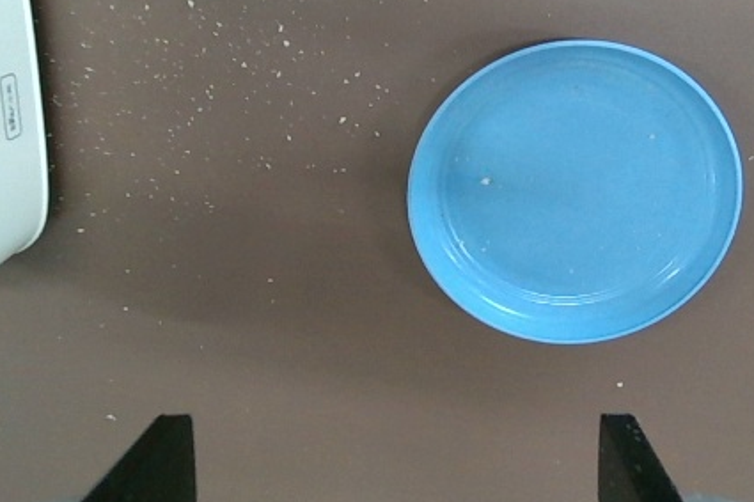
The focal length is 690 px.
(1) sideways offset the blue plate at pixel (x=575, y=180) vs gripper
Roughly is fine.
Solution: That's 9 cm to the right.
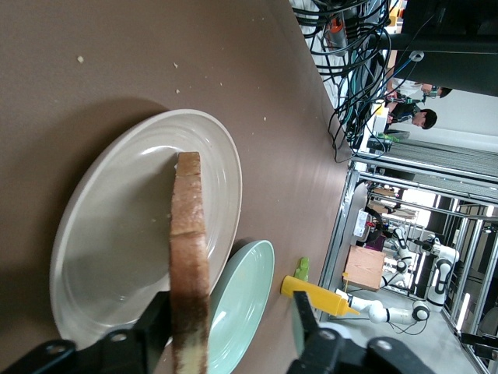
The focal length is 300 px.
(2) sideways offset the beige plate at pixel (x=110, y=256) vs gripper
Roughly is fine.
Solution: That's 9 cm to the left.
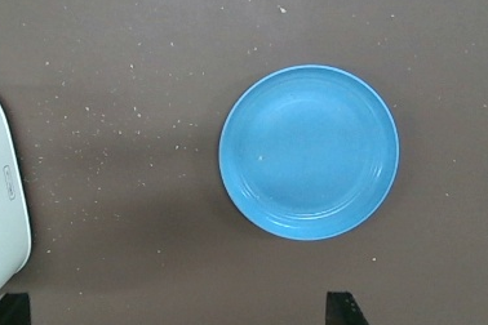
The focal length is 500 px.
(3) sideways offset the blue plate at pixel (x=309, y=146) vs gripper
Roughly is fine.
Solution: That's 12 cm to the right.
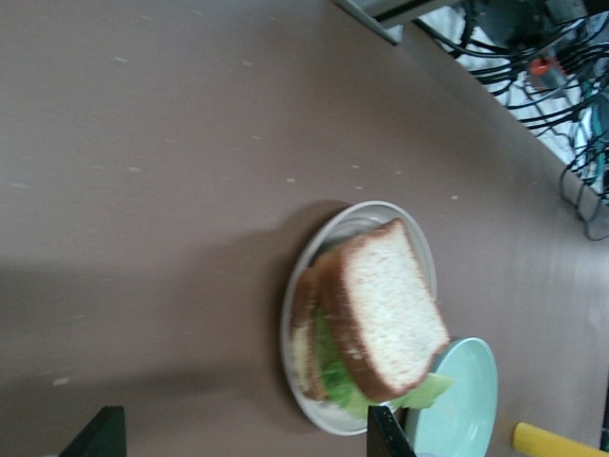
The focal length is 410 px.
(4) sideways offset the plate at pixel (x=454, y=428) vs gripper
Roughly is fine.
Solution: That's 24 cm to the right.
